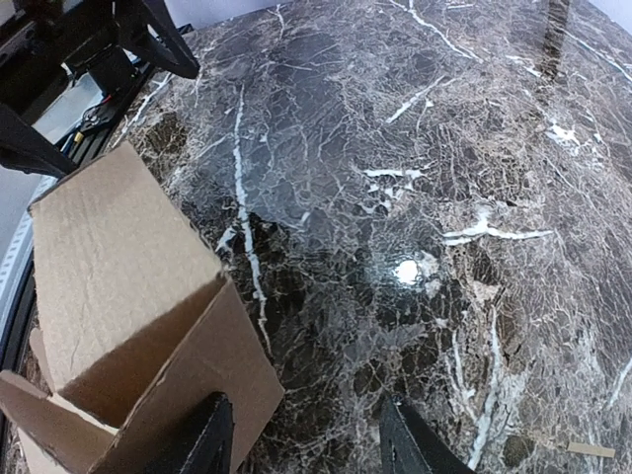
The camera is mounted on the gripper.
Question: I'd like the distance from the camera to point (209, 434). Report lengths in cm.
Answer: 7.1

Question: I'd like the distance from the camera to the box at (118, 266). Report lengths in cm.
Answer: 9.1

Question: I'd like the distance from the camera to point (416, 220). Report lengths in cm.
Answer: 19.6

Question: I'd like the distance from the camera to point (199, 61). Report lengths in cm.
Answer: 41.0

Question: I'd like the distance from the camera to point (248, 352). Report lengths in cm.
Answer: 10.5

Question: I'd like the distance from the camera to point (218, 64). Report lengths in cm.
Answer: 38.6

